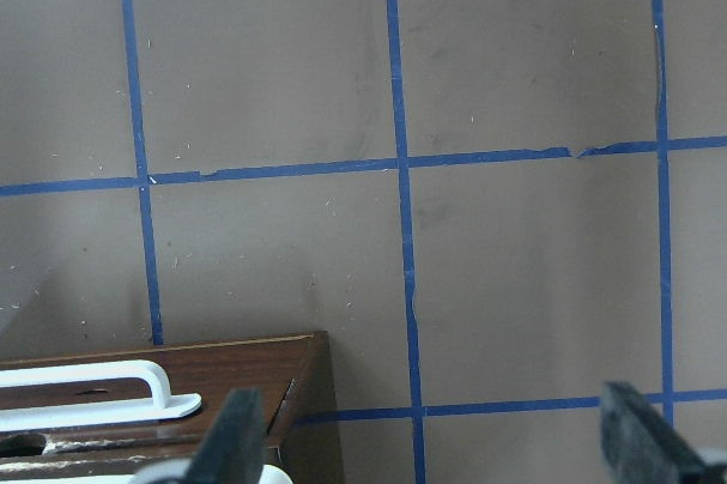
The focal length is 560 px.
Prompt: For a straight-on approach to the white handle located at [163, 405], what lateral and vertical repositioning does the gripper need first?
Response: Left 0.175m, then down 0.117m.

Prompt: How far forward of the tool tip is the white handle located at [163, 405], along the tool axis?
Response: 0.229m.

